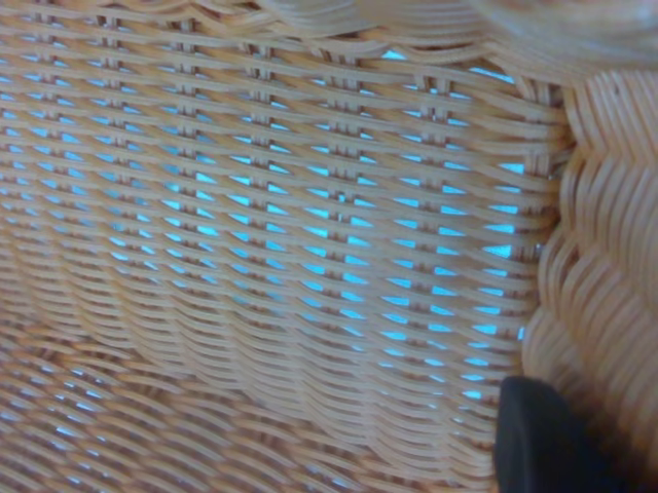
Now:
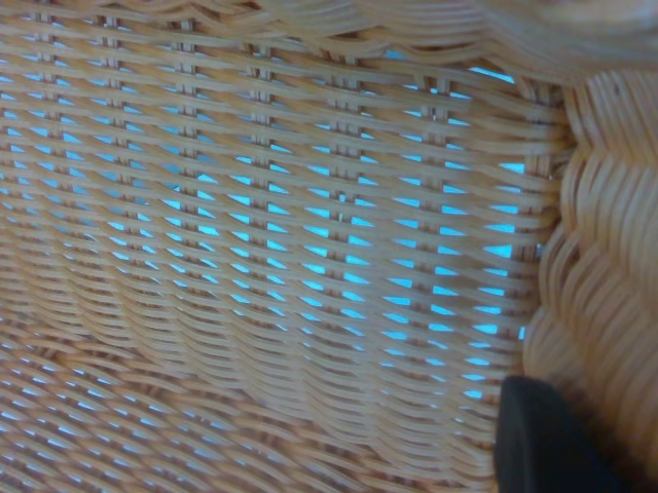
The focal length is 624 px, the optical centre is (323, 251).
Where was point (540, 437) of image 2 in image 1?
on the gripper
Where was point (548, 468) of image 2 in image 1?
on the gripper
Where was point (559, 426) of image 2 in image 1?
on the gripper
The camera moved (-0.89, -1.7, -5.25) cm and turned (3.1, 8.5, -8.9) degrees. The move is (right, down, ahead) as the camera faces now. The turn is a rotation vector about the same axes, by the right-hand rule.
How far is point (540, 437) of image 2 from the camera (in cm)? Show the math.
In image 1: it moves with the camera, so can't triangulate
Depth by eye ≈ 9.9 cm
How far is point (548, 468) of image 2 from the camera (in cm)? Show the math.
In image 1: it moves with the camera, so can't triangulate
Depth by eye ≈ 9.0 cm
